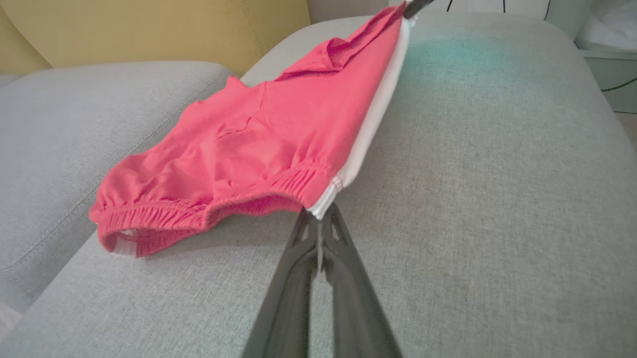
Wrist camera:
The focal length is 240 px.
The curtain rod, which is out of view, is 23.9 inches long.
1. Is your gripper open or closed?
Closed on the fabric
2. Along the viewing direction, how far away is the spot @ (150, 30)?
622 mm
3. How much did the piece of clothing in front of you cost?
I can't tell its price from the photo.
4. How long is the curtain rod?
23.9 inches
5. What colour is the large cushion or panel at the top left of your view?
It is yellow.
